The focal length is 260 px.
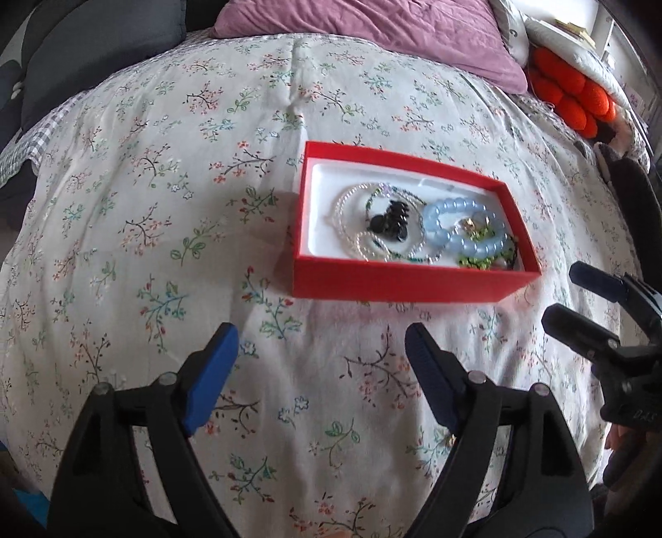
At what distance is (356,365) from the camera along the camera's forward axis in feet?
0.491

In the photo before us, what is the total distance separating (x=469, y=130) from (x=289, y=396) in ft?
1.243

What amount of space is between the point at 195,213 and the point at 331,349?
0.145 meters

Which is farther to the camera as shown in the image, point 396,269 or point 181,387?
point 396,269

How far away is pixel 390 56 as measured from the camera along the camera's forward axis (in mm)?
313

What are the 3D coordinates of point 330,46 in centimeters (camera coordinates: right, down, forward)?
(1.7, -34.1, 30.0)

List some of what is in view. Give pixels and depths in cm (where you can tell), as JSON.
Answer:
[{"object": "clear bead necklace", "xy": [352, 203]}, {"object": "red box", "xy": [397, 286], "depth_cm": 14.6}, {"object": "pale blue bead bracelet", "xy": [445, 242]}]

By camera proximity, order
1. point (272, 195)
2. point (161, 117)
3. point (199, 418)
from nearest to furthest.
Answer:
point (199, 418)
point (272, 195)
point (161, 117)

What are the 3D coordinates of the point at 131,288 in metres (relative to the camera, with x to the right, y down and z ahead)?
(-0.142, 0.021, 0.153)

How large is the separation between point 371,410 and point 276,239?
0.439 ft

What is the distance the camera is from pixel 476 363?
6.10 inches

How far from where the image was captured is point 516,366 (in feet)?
0.497

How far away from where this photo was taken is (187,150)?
21.5 cm

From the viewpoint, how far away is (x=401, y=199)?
0.566 feet

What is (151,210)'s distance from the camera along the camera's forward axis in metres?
0.185

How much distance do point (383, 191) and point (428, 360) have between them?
122mm

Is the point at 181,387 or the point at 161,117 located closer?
the point at 181,387

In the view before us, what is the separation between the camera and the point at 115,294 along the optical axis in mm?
150
